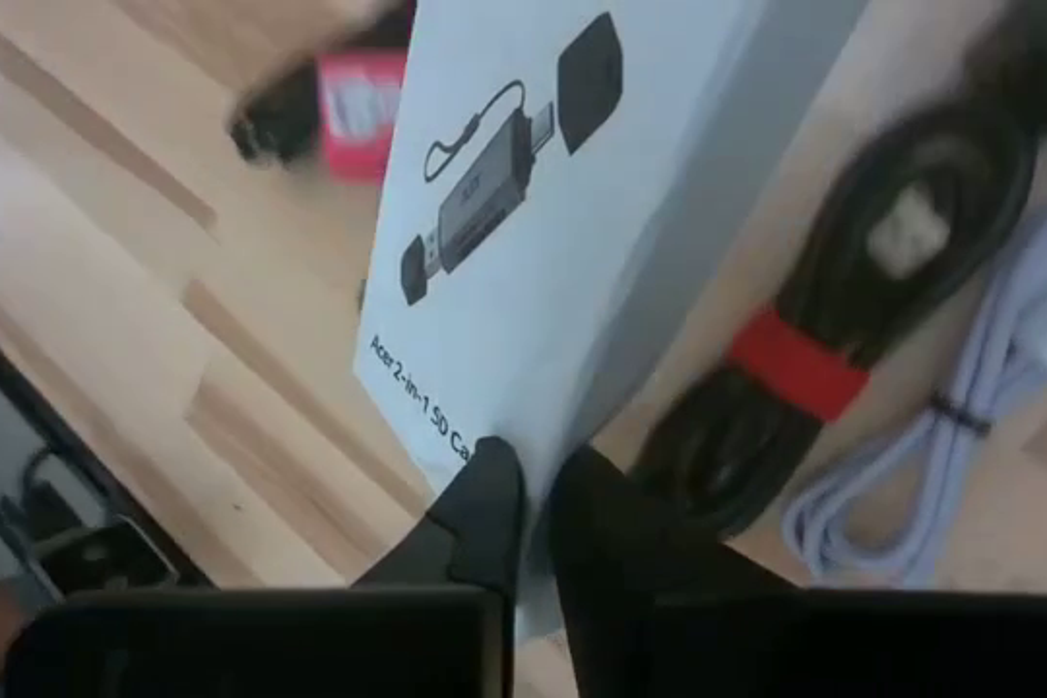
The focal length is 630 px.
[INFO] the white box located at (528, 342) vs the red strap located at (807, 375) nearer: the white box
